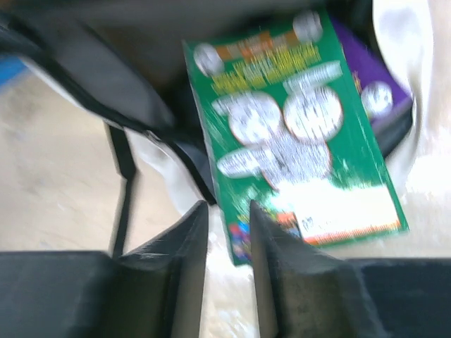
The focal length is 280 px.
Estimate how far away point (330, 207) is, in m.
0.203
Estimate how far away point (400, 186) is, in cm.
25.9
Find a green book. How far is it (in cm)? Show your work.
Location: (292, 146)
Endpoints: (209, 157), (367, 118)
Size in the image = √((367 − 209)² + (157 − 118)²) = 163 px
Real size ≈ 12.8 cm
Distance = focal length × real size / size in the image = 280 × 12.8 / 163 = 22.0 cm
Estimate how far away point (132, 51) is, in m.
0.228
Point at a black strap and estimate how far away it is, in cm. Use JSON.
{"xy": [125, 165], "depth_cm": 39.0}
